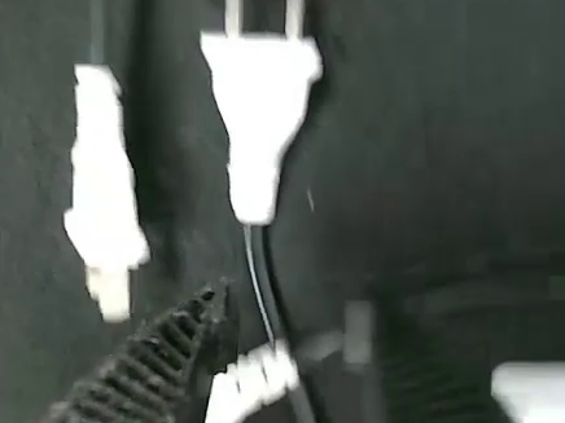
**Work out how far the surface at column 268, row 243 is from the camera's viewpoint. (in millimetres) Format: JSON**
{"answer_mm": 148}

**Guess how far the surface at column 149, row 123 is from the lens. (in millimetres) Format: JSON**
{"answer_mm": 144}

**Which one's nearer, the surface at column 485, row 49 or the surface at column 80, row 353? Format: JSON**
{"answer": "surface at column 485, row 49"}

**Between the surface at column 80, row 353 and the surface at column 149, row 123, how far is it (millimetres)? Format: JSON**
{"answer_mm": 67}

**What is the distance between the camera and the surface at column 351, row 53 (millimetres)? Format: JSON**
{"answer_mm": 135}

**Checking: how far is the surface at column 23, row 177 from my camera right now (millimetres)? Format: JSON**
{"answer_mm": 151}

**How far are the surface at column 351, row 53 and the surface at column 485, row 49 from each other (millimetres)? Format: JSON**
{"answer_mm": 29}

**Determine whether the surface at column 423, row 269 is located at a distance greater than 70 mm from the camera. Format: JSON**
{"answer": true}

